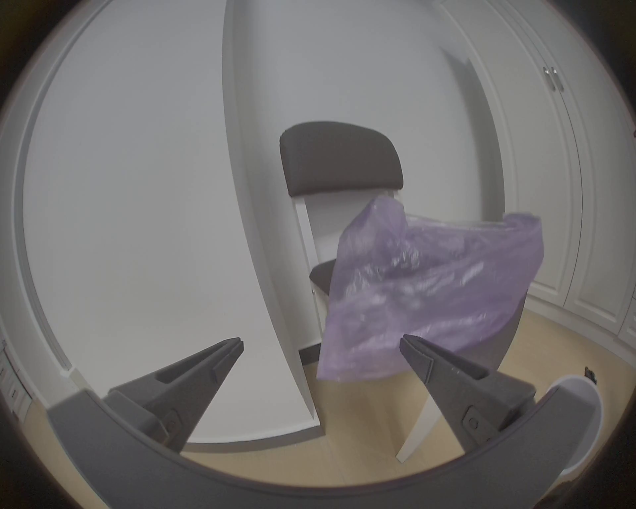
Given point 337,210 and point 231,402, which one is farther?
point 337,210

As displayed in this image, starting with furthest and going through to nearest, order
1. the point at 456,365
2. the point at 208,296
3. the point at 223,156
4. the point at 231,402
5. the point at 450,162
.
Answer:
the point at 450,162, the point at 231,402, the point at 208,296, the point at 223,156, the point at 456,365

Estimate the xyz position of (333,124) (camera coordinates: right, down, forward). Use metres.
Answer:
(0.041, -0.352, 0.388)

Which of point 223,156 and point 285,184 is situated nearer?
point 223,156

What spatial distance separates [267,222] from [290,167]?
17.1 centimetres

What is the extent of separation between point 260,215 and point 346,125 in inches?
13.88

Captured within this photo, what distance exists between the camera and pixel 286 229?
48.4 cm

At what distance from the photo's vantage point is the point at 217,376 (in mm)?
64

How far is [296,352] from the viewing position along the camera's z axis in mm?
547

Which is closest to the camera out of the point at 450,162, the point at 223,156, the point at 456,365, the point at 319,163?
the point at 456,365

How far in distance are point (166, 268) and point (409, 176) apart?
29.27 inches

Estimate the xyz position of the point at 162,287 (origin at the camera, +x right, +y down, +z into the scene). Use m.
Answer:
(-0.204, 0.042, 0.176)

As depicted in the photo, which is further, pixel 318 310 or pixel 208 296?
pixel 318 310

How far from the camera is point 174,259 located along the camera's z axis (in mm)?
175

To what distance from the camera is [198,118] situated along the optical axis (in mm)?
147

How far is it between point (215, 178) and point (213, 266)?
0.107 m

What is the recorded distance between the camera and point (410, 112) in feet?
1.678

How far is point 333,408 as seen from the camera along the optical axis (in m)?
0.417

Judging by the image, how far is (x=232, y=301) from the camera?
8.21 inches

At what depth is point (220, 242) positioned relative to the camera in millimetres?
190

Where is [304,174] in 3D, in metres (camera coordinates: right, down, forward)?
(-0.030, -0.184, 0.364)

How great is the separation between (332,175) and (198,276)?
350mm

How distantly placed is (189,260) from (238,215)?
8.5 centimetres
